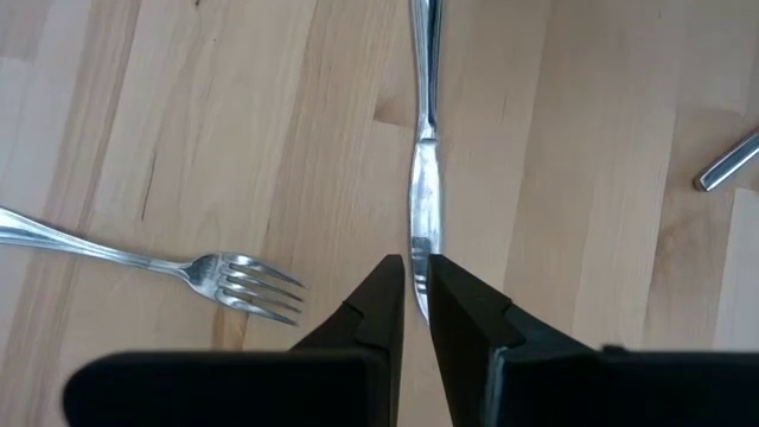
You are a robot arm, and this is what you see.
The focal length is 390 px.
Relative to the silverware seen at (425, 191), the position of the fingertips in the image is lower.
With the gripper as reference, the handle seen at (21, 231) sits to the left.
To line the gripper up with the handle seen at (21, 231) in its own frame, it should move 19.9cm left and 2.5cm down.
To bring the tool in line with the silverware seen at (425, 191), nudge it right.
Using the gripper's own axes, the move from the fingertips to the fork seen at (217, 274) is 9.8cm left, 5.0cm down and 8.9cm forward.
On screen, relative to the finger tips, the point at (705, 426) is lower.
